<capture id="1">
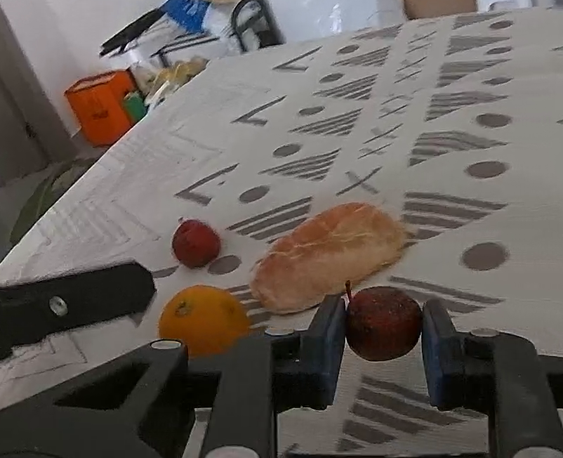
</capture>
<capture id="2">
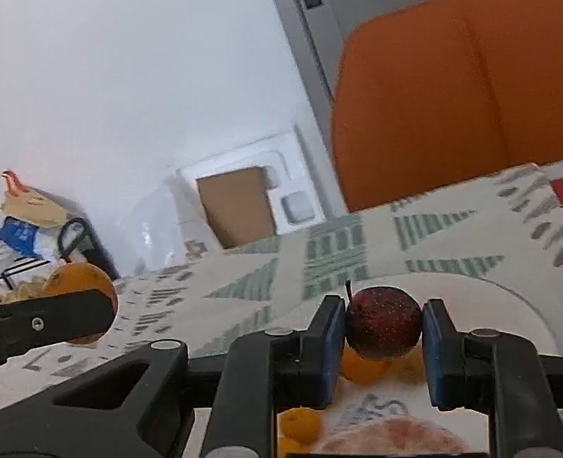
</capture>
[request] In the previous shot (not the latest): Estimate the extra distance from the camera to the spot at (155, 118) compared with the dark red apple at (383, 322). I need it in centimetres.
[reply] 34.4
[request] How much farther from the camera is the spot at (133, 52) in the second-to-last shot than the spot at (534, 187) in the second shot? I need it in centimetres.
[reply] 151.1
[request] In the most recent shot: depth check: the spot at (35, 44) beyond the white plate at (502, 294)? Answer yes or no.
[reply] yes
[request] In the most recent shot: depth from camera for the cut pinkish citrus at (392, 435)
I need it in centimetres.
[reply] 24.0
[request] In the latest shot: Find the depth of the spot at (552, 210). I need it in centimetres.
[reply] 36.2
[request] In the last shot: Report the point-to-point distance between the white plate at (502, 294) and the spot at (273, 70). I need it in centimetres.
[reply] 148.3
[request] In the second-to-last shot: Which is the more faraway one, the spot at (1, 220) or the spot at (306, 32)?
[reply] spot at (1, 220)
